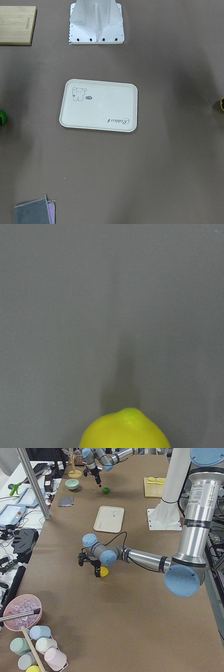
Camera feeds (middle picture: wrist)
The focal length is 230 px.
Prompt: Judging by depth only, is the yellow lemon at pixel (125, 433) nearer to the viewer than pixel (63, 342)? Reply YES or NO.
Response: YES

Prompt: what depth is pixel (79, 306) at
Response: Looks like 17.5 cm.

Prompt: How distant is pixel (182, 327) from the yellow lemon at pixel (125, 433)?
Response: About 9.1 cm, straight-line.

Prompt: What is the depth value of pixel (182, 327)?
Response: It's roughly 18.0 cm from the lens.

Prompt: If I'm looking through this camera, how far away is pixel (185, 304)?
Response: It's 17.8 cm away.

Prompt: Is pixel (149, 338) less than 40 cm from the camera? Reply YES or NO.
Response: YES

